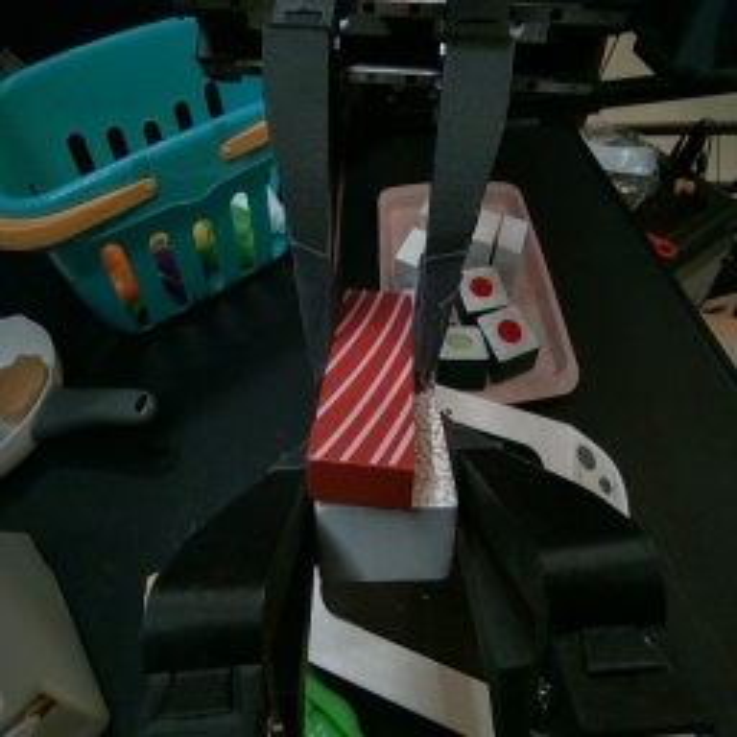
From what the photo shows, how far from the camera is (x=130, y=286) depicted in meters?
0.368

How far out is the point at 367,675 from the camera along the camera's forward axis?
0.780 ft

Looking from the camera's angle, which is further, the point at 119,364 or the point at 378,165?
the point at 378,165

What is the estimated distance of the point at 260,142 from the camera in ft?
1.102

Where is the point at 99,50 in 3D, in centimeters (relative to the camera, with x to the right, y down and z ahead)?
(-24.9, -22.3, 41.1)

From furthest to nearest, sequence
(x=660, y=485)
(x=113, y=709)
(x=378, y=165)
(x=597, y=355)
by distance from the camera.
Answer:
(x=378, y=165) > (x=597, y=355) > (x=660, y=485) > (x=113, y=709)

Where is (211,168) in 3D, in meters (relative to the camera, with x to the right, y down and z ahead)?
(-0.116, -0.112, 0.330)

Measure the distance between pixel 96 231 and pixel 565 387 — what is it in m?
0.356

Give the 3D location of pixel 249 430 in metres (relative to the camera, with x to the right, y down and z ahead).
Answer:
(-0.094, 0.034, 0.352)

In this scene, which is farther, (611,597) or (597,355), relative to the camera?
(597,355)

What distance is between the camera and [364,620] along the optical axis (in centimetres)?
25.3

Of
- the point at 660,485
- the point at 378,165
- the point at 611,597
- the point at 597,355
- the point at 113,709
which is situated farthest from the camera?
the point at 378,165

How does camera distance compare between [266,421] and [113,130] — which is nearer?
[266,421]

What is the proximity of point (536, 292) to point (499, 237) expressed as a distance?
0.052 metres

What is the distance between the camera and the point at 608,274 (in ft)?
1.415

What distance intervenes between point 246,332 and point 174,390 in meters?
0.071

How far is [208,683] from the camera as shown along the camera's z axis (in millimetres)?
69

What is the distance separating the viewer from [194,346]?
39.7cm

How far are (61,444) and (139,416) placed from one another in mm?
87

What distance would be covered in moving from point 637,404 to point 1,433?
48.8cm

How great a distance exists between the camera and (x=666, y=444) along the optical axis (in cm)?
33.3

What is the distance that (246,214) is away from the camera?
1.349ft

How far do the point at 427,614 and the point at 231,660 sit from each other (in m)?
0.202
